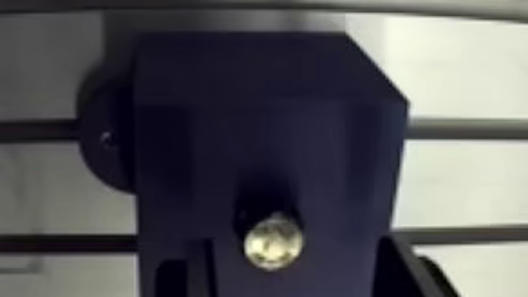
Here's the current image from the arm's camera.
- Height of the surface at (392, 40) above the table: 0.000 metres
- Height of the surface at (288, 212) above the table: 0.073 metres
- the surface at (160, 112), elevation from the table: 0.069 metres
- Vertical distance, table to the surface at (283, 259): 0.077 metres
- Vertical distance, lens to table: 0.237 metres
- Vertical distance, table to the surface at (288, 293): 0.072 metres
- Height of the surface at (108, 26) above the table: 0.000 metres
